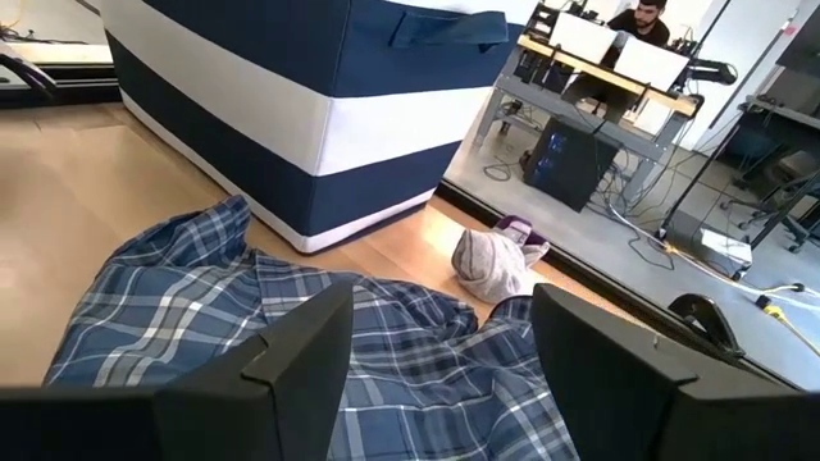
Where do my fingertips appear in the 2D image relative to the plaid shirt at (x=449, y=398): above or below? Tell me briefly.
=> In the 2D image, the fingertips are above the plaid shirt at (x=449, y=398).
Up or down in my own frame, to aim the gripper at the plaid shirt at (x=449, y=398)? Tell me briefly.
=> It's down.
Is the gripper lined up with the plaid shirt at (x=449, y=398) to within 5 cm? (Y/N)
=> N
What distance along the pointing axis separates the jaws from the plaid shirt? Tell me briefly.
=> Roughly 7 cm.
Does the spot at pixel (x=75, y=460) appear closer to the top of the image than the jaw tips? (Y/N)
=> N.
